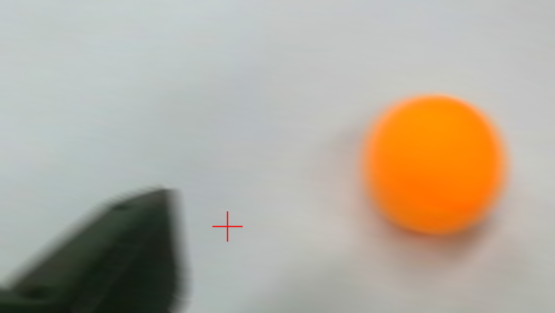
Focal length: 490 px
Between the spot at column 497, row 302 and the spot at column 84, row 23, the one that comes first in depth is the spot at column 497, row 302.
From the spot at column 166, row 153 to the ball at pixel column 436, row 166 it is 9 centimetres.
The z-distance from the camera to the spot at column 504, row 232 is 15 centimetres.
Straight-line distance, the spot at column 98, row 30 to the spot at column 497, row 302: 17 centimetres.
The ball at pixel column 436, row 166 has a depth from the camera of 12 centimetres.
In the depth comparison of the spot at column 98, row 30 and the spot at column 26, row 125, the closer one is the spot at column 26, row 125.
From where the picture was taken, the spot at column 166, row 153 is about 17 centimetres away.
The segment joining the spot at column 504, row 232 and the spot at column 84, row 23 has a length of 17 centimetres.
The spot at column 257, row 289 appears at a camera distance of 14 centimetres.
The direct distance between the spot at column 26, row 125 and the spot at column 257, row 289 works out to 9 centimetres.
